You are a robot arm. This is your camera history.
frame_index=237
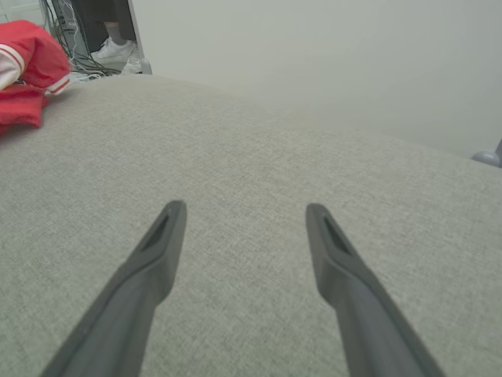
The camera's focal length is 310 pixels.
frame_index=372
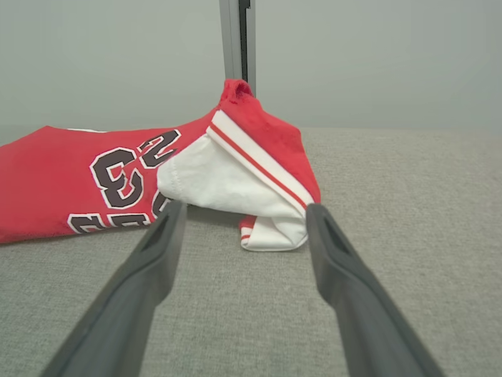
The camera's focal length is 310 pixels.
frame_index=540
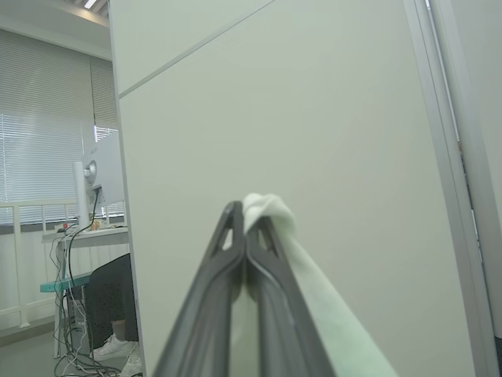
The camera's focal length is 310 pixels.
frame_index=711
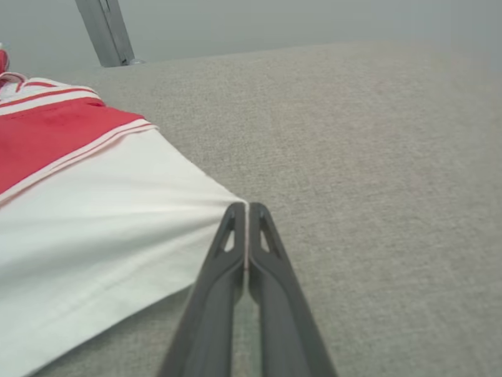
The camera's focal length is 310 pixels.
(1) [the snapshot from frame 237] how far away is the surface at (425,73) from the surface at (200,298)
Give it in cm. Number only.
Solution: 52.9
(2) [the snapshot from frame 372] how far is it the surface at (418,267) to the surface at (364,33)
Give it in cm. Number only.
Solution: 53.4
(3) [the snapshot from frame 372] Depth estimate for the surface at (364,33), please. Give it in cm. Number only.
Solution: 59.1
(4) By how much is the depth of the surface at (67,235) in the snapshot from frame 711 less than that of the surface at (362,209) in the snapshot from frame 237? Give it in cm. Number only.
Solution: 7.3
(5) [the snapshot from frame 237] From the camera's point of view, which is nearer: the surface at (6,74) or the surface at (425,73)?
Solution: surface at (6,74)
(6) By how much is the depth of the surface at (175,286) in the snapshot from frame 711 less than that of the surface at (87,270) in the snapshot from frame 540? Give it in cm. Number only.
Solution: 187.4
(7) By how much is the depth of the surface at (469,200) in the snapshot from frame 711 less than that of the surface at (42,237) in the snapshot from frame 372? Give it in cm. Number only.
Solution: 6.3
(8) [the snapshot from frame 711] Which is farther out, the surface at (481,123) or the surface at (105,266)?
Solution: surface at (481,123)
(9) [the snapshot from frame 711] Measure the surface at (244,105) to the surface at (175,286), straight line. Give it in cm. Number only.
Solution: 14.9
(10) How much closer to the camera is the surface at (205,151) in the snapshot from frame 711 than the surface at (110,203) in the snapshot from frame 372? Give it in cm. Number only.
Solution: 6.2
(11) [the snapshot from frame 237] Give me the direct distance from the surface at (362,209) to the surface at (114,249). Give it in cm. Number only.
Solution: 15.9
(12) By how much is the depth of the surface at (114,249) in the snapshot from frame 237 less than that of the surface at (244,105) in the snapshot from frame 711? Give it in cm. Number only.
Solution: 5.0
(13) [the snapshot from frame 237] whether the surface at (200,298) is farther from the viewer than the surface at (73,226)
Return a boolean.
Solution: false
